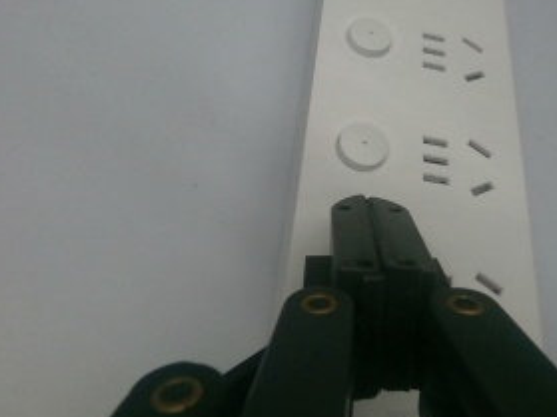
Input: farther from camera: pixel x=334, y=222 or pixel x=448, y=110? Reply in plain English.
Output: Between pixel x=448, y=110 and pixel x=334, y=222, the one that lies farther from the camera is pixel x=448, y=110.
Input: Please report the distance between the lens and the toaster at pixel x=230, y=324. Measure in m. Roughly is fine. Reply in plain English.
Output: I don't see the toaster anywhere in the frame.
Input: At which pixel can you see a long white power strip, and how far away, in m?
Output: x=414, y=118, 0.12m
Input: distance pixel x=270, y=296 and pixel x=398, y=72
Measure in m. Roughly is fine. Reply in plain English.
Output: From pixel x=270, y=296 to pixel x=398, y=72 it is 0.08m.
